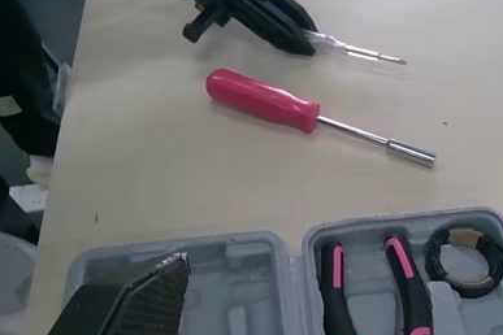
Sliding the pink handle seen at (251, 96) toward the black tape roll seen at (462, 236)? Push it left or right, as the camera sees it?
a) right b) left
a
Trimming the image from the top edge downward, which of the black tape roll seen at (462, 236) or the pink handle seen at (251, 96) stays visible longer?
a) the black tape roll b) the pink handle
a
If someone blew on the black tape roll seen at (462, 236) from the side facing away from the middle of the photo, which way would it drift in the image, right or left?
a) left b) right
a
